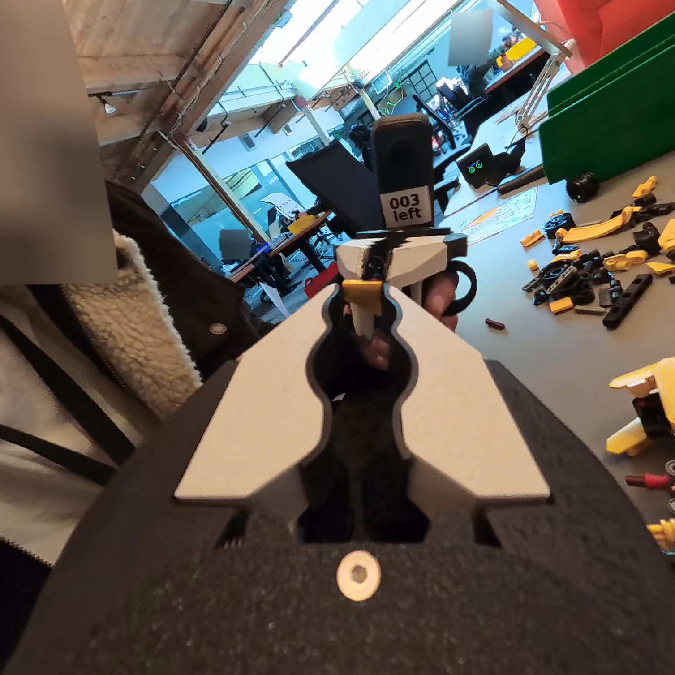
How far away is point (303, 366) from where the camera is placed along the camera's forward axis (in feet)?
0.307

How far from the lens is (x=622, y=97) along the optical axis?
34.8 centimetres

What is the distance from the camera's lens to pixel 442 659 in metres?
0.043

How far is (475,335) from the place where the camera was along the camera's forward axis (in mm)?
342

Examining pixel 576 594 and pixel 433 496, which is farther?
pixel 433 496

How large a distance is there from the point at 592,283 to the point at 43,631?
357mm

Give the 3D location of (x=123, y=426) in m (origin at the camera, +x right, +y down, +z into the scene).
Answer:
(-0.159, 0.067, 0.289)

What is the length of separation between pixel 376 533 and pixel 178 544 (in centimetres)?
19.0

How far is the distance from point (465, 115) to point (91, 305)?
3.304 meters

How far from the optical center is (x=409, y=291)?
0.204 m

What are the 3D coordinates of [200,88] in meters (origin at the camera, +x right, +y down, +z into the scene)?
(-1.854, -3.442, 5.054)

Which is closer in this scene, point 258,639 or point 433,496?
point 258,639

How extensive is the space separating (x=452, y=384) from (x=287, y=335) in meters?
0.048

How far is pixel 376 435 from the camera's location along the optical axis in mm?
287

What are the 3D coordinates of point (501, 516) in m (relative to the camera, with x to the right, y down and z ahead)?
(0.028, 0.030, 0.059)

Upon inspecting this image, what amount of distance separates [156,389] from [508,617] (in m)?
0.290

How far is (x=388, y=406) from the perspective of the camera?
308 mm

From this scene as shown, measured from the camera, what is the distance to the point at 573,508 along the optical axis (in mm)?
59

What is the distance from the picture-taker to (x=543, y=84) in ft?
2.571

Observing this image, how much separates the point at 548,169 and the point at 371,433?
1.290ft
